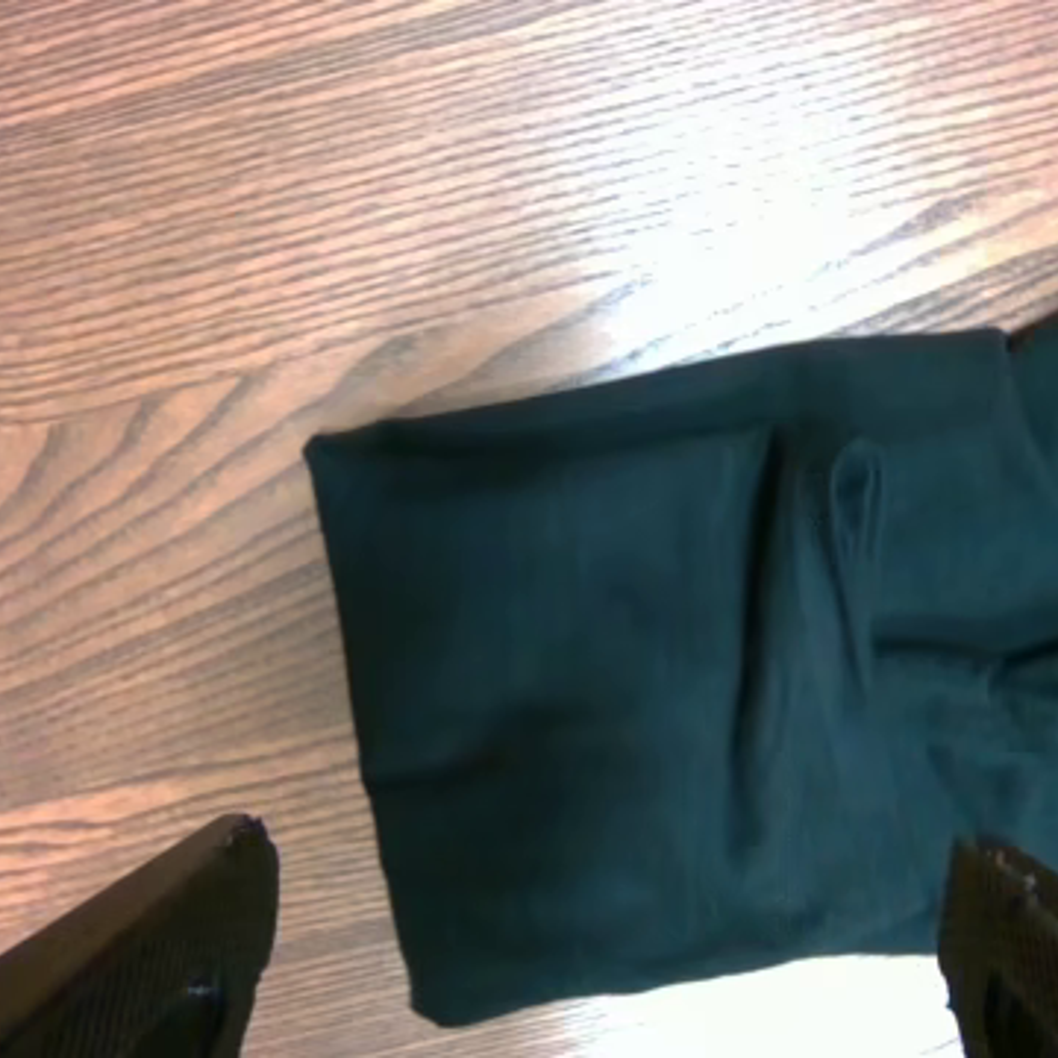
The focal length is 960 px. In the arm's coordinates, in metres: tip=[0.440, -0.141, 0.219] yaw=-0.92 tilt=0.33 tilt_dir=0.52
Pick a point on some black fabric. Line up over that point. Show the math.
Black fabric: pixel (809, 606)
Spot straight below the gripper: (581, 547)
Gap right in the image ≈ 0.074 m
Gap up in the image ≈ -0.019 m
Image right, in the arm's axes = (cos(yaw), sin(yaw)) = (cos(-0.92), sin(-0.92)) = (0.606, -0.796)
Image up, in the arm's axes = (-sin(yaw), cos(yaw)) = (0.796, 0.606)
Move = gap right · image right + gap up · image up = 0.074 · (0.606, -0.796) + (-0.019) · (0.796, 0.606) = (0.030, -0.070) m
New position = tip + move = (0.440, -0.141) + (0.030, -0.070) = (0.470, -0.211) m
Distance to move = √(0.030² + (-0.070)²) = 0.076 m
Already lined up (within 0.02 m)? 0.076 ≥ 0.02, so no
